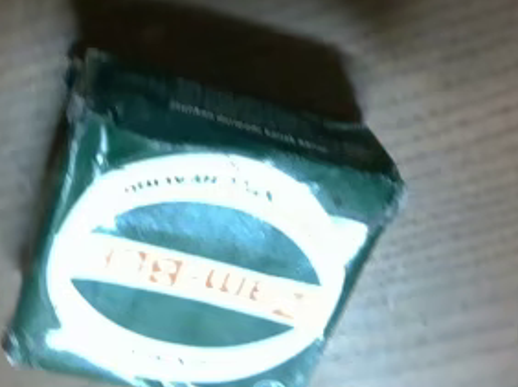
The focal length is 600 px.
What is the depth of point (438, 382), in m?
0.163
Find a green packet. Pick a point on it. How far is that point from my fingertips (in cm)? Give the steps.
Where the fingertips would meet: pixel (199, 344), depth ~ 9.5 cm
Green packet: pixel (228, 195), depth ~ 10.3 cm
Ahead = object depth - fingertip depth = 10.3 - 9.5 = 0.8 cm
Right of the fingertips ~ 0.5 cm
Down from the fingertips ~ -2.3 cm
Straight-line distance = sqrt(ahead**2 + right**2 + down**2) = sqrt(0.8**2 + 0.5**2 + (-2.3)**2) = 2.5 cm
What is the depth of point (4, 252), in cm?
13.7
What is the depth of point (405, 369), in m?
0.160
